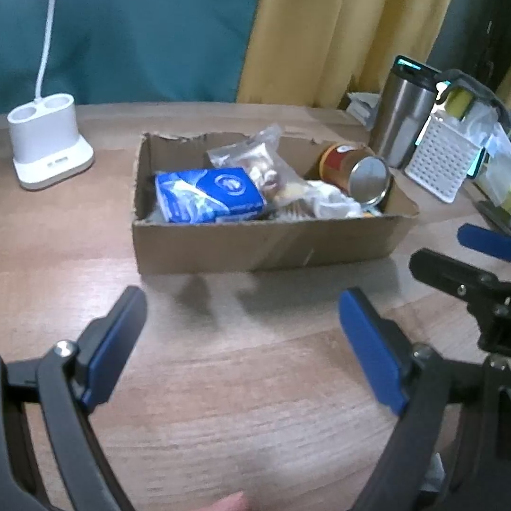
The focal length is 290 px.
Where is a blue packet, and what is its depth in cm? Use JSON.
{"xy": [214, 194], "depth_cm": 20.4}
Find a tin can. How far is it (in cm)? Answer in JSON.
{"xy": [356, 170], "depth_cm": 26.1}
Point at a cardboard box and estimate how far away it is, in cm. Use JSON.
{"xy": [246, 245], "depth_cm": 21.3}
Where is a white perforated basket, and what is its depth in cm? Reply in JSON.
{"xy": [443, 158], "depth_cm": 35.6}
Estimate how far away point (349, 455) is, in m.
0.140
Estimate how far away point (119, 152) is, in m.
0.345
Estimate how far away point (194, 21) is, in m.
0.381
